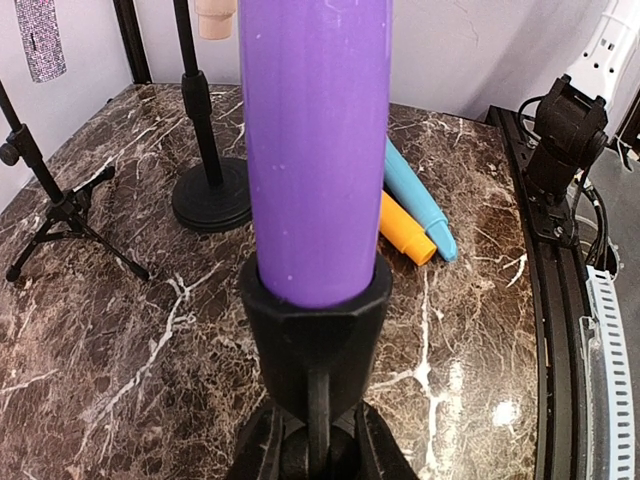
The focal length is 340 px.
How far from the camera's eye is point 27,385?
0.749 ft

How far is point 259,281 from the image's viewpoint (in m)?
0.09

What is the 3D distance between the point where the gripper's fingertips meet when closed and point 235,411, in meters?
0.17

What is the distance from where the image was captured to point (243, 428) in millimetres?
227

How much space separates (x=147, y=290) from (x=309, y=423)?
0.27m

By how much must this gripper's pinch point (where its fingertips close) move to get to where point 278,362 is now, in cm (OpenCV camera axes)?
(-1.1, -2.3, -0.8)

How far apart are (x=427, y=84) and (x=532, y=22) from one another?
0.22m

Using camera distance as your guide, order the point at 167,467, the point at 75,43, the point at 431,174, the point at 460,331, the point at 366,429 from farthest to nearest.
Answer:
the point at 75,43
the point at 431,174
the point at 460,331
the point at 167,467
the point at 366,429

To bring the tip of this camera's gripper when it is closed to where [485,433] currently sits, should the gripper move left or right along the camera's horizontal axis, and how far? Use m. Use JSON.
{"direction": "right", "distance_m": 0.134}

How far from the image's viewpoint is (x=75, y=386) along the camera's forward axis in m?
0.23

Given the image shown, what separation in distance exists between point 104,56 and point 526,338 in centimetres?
81.0

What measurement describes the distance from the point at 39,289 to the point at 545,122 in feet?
1.94

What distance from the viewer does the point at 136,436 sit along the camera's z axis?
0.22m

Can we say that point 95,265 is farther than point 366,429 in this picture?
Yes

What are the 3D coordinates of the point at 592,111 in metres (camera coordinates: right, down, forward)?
(0.293, -0.135, 0.256)

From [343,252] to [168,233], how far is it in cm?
31.4

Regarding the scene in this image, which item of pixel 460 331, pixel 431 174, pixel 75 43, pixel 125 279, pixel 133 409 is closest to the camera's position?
pixel 133 409

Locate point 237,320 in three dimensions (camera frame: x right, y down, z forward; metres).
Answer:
(-0.063, 0.068, 0.283)

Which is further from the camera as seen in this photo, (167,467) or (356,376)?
(167,467)

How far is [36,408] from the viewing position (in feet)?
0.71

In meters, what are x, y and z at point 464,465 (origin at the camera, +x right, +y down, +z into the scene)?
(0.115, 0.169, 0.203)

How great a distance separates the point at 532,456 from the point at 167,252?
38.5 cm

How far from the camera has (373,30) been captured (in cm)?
5.3

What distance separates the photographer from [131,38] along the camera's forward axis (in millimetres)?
561

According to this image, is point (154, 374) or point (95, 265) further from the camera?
point (95, 265)

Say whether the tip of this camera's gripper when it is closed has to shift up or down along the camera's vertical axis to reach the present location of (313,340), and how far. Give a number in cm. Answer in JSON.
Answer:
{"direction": "up", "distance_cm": 3.1}

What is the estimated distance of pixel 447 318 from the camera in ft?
0.93
